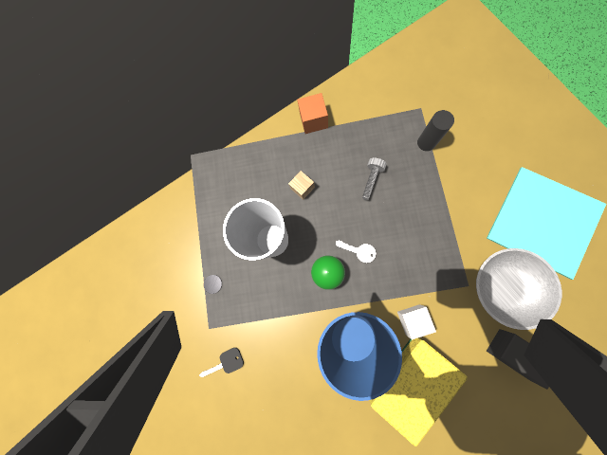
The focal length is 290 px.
Operator: How far away does the bolt at (375, 170) sit from the point where this was shot?
[A] 38.2 cm
[B] 63.3 cm
Robot: [A] 38.2 cm
Operator: How far away does the sponge at (419, 391) sit from the point where this was shot?
[A] 21.9 cm
[B] 32.0 cm
Robot: [B] 32.0 cm
Operator: How far away does the key at (360, 251) sit from the point where this was shot?
[A] 38.0 cm
[B] 143.0 cm
[C] 73.7 cm
Robot: [A] 38.0 cm
Operator: How far away does the cup at (359, 356) sit from the point where this was shot?
[A] 18.3 cm
[B] 35.7 cm
Robot: [B] 35.7 cm
Operator: How far away does pixel (23, 142) sit from the point where this was shot?
[A] 152.8 cm
[B] 90.5 cm
[C] 53.6 cm
Robot: [C] 53.6 cm
Operator: How far away does the ball at (328, 272) sit from the point where this was shot?
[A] 34.0 cm
[B] 16.8 cm
Robot: [A] 34.0 cm
